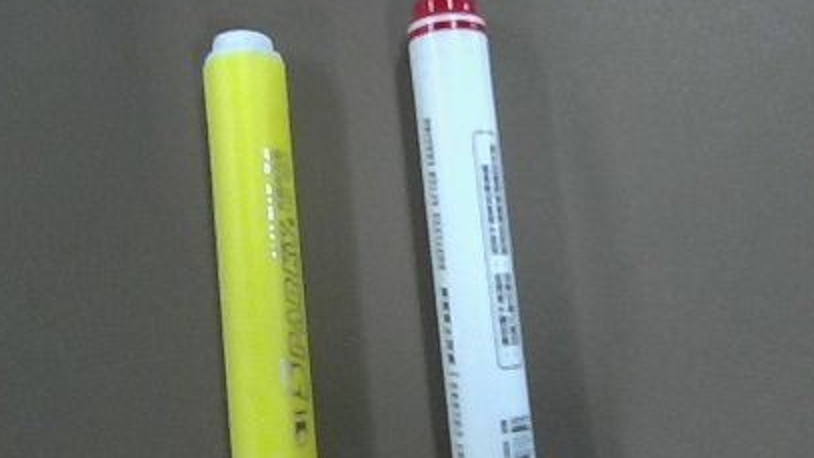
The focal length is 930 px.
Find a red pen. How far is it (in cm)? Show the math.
Position in the image: (485, 331)
Edge pixels: (438, 328), (519, 319)
Span in pixels = √((519 - 438)² + (328 - 319)²) = 81 px
True span ≈ 1.5 cm
Distance = focal length × true span / span in pixels = 930 × 1.5 / 81 = 17.2 cm
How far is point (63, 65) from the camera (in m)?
0.186
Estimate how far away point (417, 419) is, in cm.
17.4
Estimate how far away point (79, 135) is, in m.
0.183
